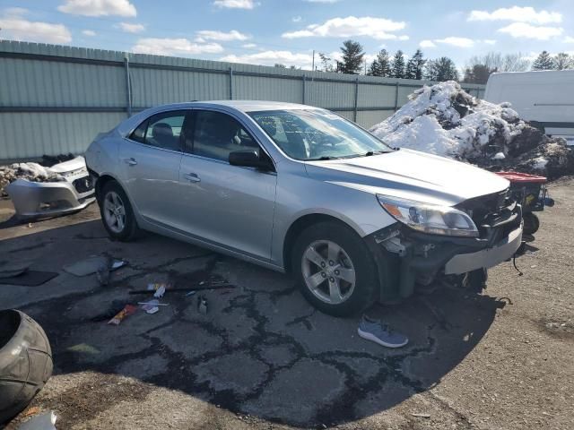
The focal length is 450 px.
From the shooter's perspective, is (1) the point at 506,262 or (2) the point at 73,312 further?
(1) the point at 506,262

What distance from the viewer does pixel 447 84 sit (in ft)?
45.1

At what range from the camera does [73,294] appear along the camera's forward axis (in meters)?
4.18

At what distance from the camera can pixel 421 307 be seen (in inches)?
155

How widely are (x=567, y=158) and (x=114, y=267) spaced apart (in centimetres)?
1100

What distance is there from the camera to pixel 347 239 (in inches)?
135

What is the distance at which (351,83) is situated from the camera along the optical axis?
18.5m

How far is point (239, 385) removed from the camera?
2.87 m

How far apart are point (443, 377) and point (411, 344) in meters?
0.42

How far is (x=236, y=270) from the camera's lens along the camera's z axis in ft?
15.4

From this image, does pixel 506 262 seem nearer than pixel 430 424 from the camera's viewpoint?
No

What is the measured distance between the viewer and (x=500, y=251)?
3.49 m

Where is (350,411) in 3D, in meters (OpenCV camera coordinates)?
(0.38, 1.17, 2.65)

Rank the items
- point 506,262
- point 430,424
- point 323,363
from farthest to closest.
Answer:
point 506,262 > point 323,363 > point 430,424

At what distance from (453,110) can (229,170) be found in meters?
10.5

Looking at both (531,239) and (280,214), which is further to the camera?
(531,239)

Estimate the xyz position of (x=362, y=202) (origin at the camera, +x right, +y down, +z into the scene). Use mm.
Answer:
(571, -91, 3363)

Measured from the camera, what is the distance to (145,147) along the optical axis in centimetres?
508

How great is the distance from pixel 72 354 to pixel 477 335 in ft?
9.99

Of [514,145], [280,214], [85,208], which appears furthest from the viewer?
[514,145]

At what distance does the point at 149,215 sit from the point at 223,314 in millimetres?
1843

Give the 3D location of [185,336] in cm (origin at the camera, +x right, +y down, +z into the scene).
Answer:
(-79, 94, 347)

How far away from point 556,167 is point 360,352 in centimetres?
982
